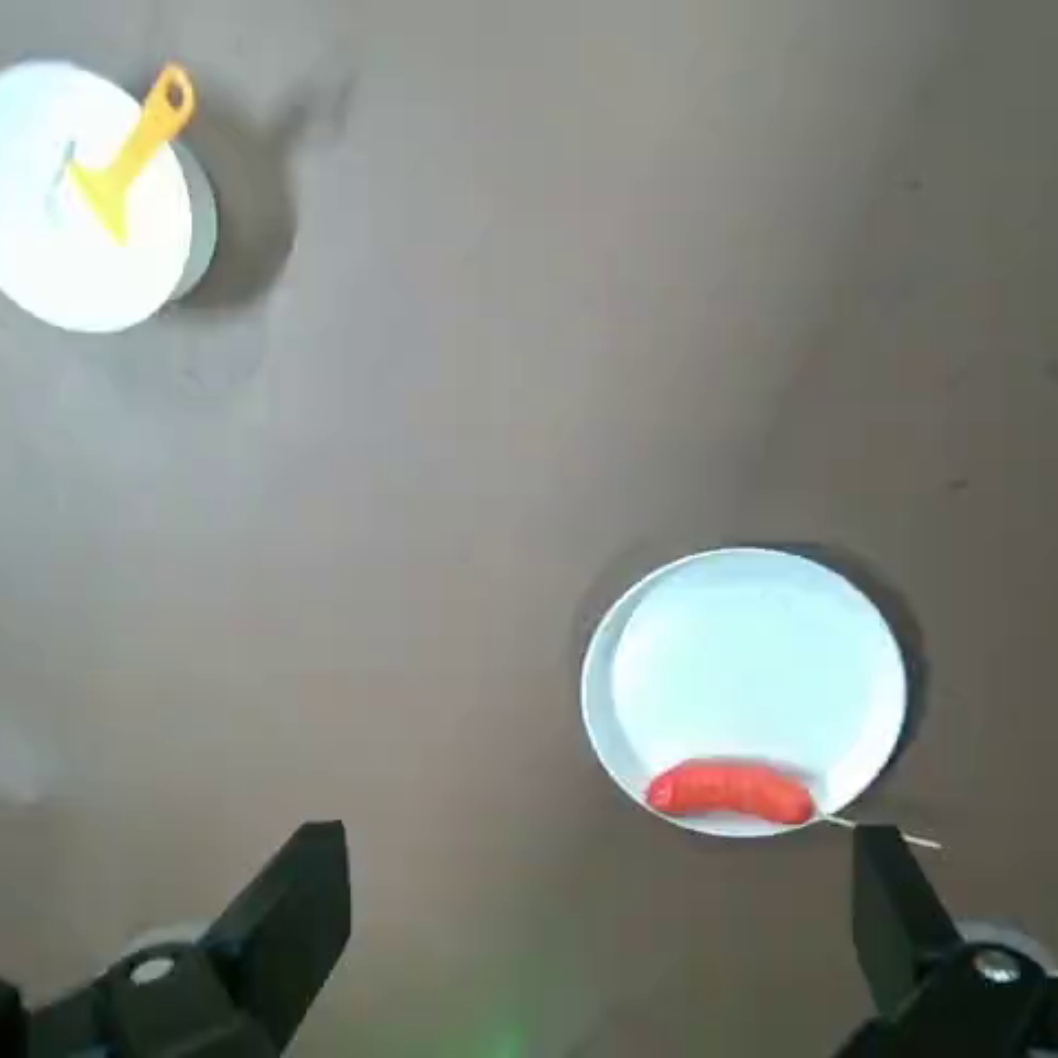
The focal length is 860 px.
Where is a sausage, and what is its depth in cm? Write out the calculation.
Position in the image: (730, 792)
Edge pixels: (651, 783), (812, 796)
Size in pixels = sqrt((812 - 651)^2 + (796 - 783)^2) = 162 px
Actual size ≈ 9.4 cm
Depth = focal length * actual size / size in pixels = 860 * 9.4 / 162 = 49.9 cm
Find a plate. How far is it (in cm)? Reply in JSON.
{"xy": [748, 660], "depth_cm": 49.6}
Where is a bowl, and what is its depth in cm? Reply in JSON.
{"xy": [56, 223], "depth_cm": 44.2}
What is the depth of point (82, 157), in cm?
42.8
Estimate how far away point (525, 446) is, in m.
0.473
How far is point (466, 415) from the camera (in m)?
0.470
